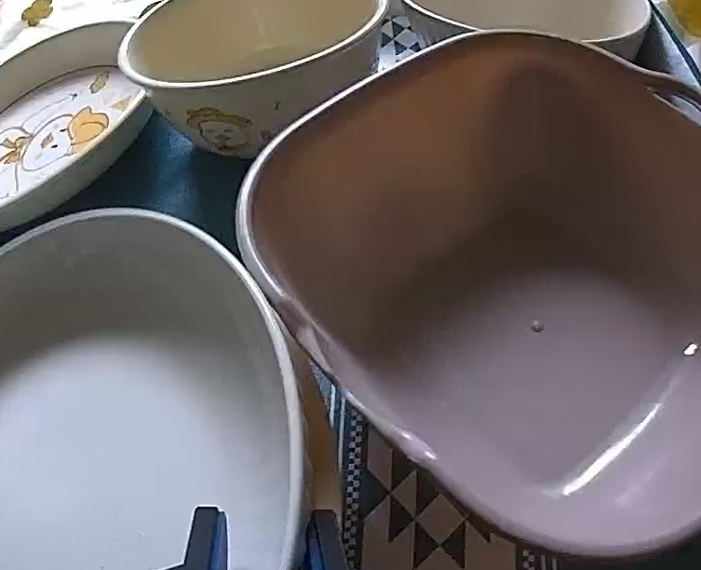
Q1. Find which of the point at x=458, y=334 and the cream cartoon bowl at x=260, y=44 lies farther from the camera.
A1. the cream cartoon bowl at x=260, y=44

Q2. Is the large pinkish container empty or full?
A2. Empty

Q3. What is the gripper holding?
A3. Nothing clearly visible

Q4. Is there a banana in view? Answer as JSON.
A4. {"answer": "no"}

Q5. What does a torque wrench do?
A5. It tightens a bolt or nut to a chosen torque.

